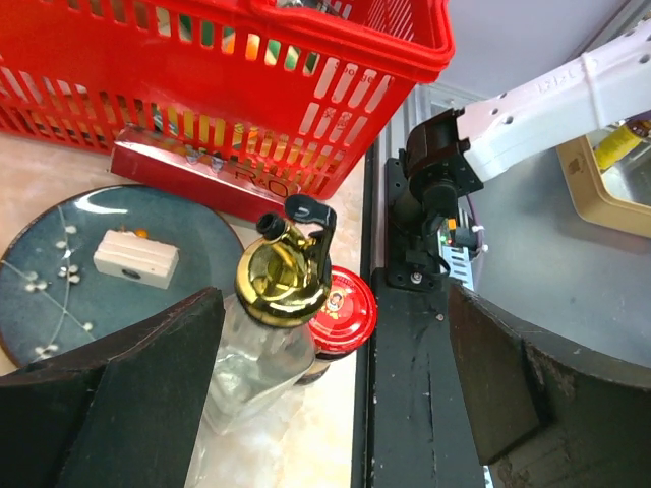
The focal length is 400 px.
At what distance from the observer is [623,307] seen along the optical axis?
21.81 inches

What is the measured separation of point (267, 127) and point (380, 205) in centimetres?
19.5

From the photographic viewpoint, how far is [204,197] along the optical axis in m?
0.405

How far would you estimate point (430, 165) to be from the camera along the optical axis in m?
0.388

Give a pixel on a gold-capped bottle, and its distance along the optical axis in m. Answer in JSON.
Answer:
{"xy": [280, 280], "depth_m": 0.136}

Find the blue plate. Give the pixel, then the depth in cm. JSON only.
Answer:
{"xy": [51, 300], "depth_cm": 34.6}

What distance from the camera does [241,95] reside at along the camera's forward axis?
344 mm

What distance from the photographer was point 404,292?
1.520 feet

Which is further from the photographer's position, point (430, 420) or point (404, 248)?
point (404, 248)

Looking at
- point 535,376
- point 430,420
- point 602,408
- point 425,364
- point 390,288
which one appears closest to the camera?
point 602,408

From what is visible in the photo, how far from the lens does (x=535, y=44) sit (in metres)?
0.617

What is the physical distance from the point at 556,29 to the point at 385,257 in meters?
0.454

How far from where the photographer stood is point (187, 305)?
0.120 metres

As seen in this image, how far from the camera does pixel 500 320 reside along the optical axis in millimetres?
105

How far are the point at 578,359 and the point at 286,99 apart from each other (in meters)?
0.317

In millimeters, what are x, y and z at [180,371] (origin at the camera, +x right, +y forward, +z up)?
(-41, 109, -35)

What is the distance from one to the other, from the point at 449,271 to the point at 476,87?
0.383 meters

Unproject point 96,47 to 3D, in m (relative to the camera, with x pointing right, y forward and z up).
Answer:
(-0.184, 0.307, 0.155)

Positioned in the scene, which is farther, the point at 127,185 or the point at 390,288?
the point at 390,288
